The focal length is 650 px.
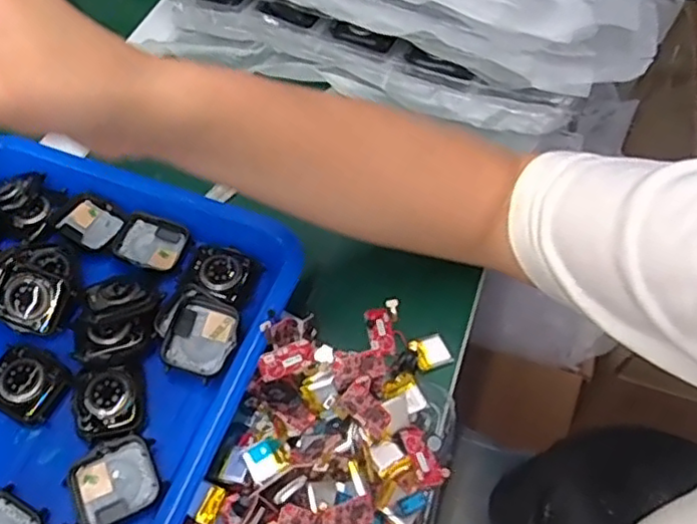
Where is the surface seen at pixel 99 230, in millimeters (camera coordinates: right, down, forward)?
(-159, -20, 396)

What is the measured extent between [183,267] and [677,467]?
0.339 meters

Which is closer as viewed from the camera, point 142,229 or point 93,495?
point 93,495

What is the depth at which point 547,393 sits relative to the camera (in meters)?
0.837

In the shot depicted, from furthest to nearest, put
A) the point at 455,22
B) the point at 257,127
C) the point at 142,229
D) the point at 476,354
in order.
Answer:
the point at 476,354, the point at 455,22, the point at 142,229, the point at 257,127

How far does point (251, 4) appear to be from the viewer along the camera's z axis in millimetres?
500

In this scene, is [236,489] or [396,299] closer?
[236,489]

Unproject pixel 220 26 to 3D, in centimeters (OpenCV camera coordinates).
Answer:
(-10.5, -19.1, 50.6)

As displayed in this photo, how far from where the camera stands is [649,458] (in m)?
0.455

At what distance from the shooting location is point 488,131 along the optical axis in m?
0.456

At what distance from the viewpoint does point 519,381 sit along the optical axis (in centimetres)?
84.2

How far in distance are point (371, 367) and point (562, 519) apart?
186 millimetres

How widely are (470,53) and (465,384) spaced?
50.4 cm

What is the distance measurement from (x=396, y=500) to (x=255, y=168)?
17.0 cm

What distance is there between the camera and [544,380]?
837mm

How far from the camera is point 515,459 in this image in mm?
578

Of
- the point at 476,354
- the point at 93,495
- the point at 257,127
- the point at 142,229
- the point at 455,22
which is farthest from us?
the point at 476,354

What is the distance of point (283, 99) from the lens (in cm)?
27.9

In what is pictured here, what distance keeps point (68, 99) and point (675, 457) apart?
0.429 metres

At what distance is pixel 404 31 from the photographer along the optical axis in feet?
1.498

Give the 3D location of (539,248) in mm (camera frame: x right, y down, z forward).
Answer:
(90, -7, 328)

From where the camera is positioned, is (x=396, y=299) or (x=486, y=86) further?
(x=486, y=86)

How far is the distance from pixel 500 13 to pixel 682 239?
0.705ft
